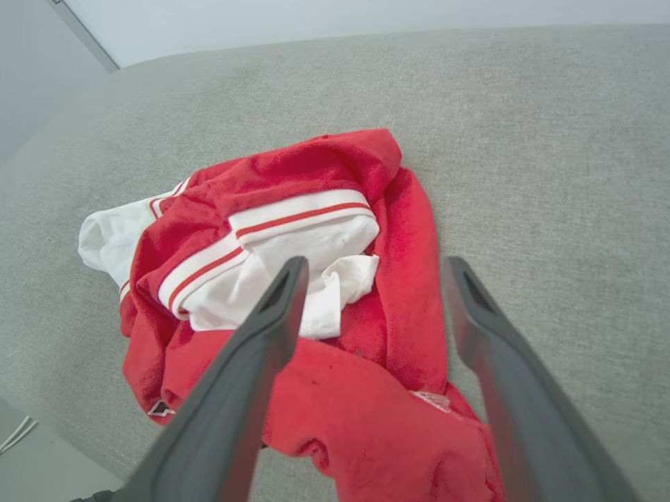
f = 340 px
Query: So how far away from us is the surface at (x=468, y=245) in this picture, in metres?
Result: 0.209 m
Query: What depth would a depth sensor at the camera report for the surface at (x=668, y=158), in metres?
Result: 0.199 m
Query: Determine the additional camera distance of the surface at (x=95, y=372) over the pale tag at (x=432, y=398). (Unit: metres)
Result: 0.106 m
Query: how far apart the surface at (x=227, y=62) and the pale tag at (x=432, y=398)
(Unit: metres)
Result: 0.514 m
